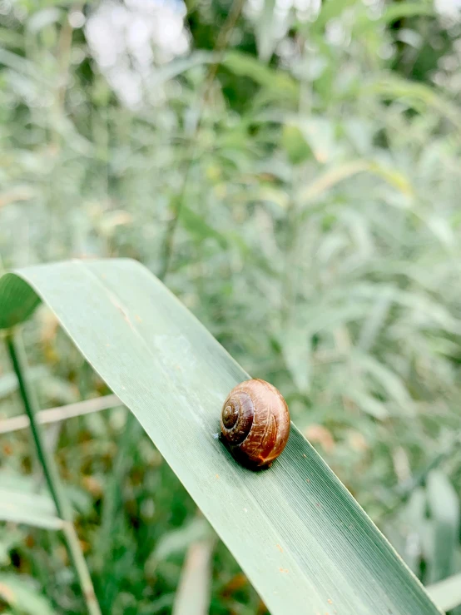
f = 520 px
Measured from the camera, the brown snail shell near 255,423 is 109 millimeters away.
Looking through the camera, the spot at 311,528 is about 84 millimeters away.
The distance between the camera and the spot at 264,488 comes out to 90 millimeters.
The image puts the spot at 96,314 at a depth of 100 millimeters.
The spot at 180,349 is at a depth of 102 millimeters.
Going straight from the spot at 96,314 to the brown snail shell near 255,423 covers 39 millimeters.
